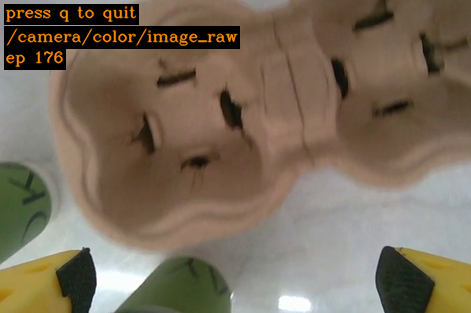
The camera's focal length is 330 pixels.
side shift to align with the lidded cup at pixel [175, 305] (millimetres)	left by 31
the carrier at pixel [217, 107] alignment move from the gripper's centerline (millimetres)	left by 9, up by 10
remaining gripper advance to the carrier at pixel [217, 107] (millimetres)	100
